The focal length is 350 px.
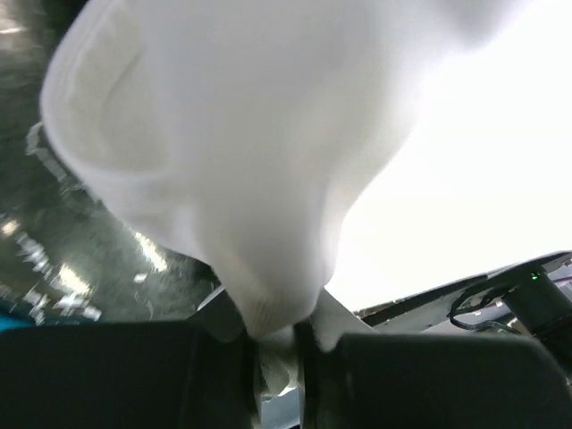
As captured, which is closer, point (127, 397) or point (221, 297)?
point (127, 397)

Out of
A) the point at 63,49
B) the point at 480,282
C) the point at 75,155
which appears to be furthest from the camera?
the point at 480,282

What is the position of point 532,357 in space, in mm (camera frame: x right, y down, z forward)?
(23, 13, 32)

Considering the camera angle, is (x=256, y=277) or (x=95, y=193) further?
(x=95, y=193)

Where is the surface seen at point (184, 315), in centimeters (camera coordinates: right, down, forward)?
(-6.0, 5.7, 20.2)

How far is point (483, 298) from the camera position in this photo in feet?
1.487

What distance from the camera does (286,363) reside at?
0.302 ft

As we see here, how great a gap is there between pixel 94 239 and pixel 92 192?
0.081 feet

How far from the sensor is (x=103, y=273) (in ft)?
0.484

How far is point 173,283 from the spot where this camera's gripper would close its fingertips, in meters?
0.061

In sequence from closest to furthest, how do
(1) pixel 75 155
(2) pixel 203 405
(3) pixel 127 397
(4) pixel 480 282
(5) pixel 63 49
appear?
(3) pixel 127 397
(2) pixel 203 405
(5) pixel 63 49
(1) pixel 75 155
(4) pixel 480 282

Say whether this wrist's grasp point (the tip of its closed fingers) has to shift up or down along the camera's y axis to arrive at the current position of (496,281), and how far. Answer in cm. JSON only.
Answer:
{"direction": "down", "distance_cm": 6.1}

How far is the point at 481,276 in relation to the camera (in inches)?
16.29

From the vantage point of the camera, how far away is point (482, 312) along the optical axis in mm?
505

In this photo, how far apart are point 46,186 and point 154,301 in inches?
3.56

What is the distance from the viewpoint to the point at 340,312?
0.086 m

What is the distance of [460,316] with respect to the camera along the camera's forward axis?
1.602 feet

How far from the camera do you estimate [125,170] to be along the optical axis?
0.106 meters

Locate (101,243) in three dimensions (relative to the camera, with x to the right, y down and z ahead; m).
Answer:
(-0.072, 0.010, 0.133)

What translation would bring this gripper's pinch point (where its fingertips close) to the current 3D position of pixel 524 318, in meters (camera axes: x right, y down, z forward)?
(0.302, 0.108, 0.287)

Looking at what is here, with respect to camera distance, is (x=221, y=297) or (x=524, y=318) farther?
(x=524, y=318)

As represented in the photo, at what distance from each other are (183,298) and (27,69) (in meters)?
0.133

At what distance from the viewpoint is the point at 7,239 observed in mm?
116

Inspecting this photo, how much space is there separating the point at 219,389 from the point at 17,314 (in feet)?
0.448

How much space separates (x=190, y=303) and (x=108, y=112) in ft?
0.411

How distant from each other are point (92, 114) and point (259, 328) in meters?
0.073

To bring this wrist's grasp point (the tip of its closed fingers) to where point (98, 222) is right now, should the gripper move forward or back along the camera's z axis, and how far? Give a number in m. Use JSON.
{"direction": "back", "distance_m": 0.024}
